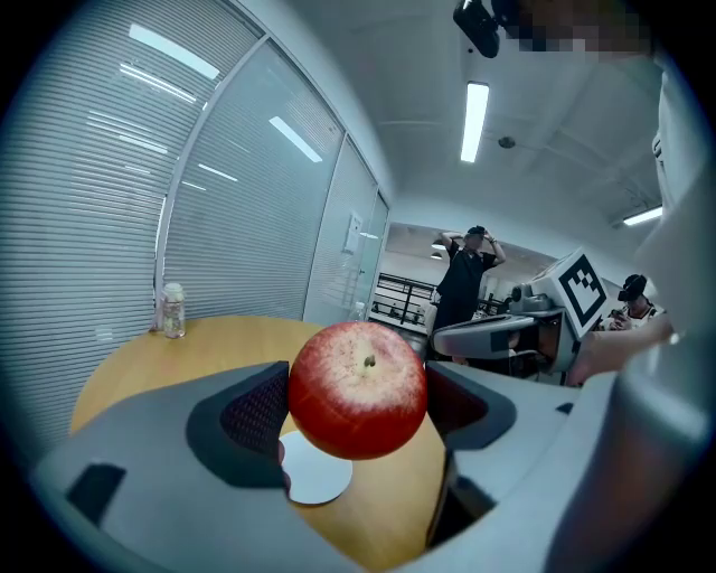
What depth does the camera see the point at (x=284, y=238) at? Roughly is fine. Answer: 3 ft
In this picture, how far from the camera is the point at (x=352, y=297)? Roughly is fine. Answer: 8 ft
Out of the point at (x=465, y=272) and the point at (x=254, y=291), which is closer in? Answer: The point at (x=254, y=291)
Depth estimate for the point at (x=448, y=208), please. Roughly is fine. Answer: 9 ft
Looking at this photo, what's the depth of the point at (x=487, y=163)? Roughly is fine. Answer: 7 ft
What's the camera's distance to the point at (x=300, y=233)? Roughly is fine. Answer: 4 ft
